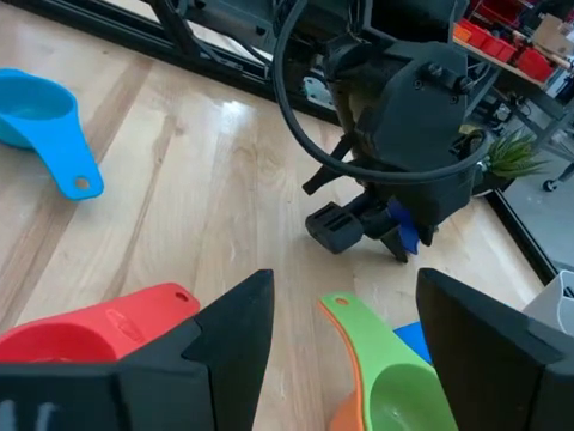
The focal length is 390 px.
Q: Should a stitched panorama frame go on the right or left edge to reveal more space on the red cup at (98, 333)'s side of the gripper?
A: Left.
Q: If the red cup at (98, 333) were slid sideways to the farther side edge of the photo, which edge would it reach, left or right?
A: Right.
Q: First claim: the red cup at (98, 333) is nearer the camera than the light blue cup at (24, 103). Second claim: the light blue cup at (24, 103) is nearer the camera than the red cup at (98, 333). Which is false, the second claim or the first claim?
A: The second claim.
Q: If a left-to-right scan line sweeps across the photo, does it pass the gripper after or before the light blue cup at (24, 103)?
A: After.
Q: If this photo were rotated 180 degrees, which side would the light blue cup at (24, 103) be on, left or right?
A: Right.
Q: If the rule is 'grab the red cup at (98, 333) unless it is farther from the camera than the light blue cup at (24, 103)', should the red cup at (98, 333) be grabbed?
A: Yes.
